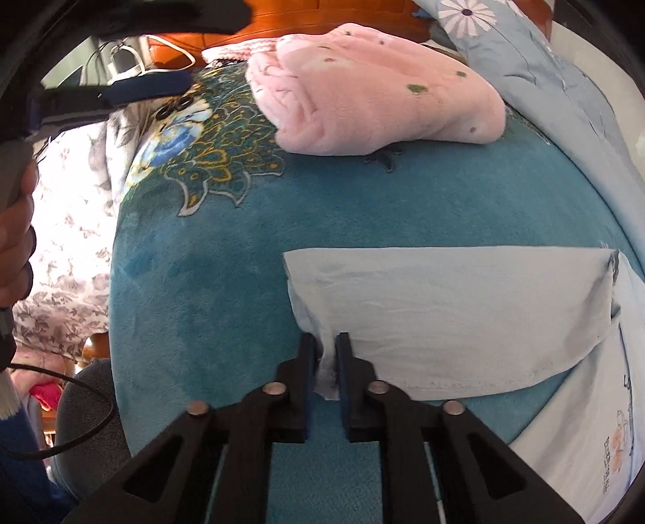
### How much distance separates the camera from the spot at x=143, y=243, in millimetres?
151 mm

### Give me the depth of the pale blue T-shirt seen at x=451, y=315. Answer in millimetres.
128 mm

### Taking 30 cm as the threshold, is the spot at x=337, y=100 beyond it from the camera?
no

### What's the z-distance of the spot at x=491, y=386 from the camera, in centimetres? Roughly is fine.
11 cm

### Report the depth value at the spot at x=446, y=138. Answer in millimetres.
184 mm

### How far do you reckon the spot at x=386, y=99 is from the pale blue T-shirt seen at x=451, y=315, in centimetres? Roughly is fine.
15 cm

